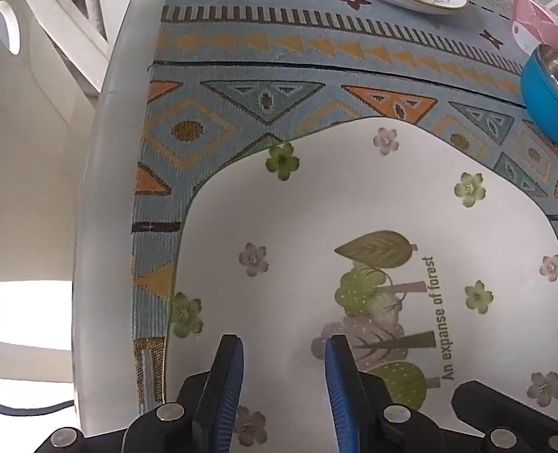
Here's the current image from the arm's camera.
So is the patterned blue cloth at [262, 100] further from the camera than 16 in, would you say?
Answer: no
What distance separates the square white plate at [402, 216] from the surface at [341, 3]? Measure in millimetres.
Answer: approx. 260 mm
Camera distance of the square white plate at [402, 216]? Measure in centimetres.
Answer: approx. 17.2 cm
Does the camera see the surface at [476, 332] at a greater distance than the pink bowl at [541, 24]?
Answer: no
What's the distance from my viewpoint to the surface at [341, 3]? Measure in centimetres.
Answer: approx. 30.7 cm
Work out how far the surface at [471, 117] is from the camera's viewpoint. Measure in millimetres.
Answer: approx. 266 mm
